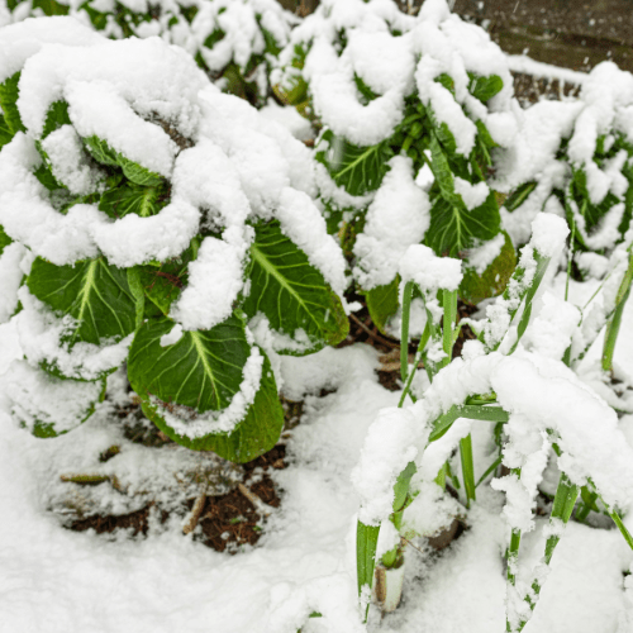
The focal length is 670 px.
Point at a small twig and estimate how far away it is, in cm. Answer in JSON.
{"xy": [195, 512], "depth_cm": 77.2}
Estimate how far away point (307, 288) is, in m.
0.774
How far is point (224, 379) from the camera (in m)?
0.735
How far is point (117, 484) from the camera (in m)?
0.794
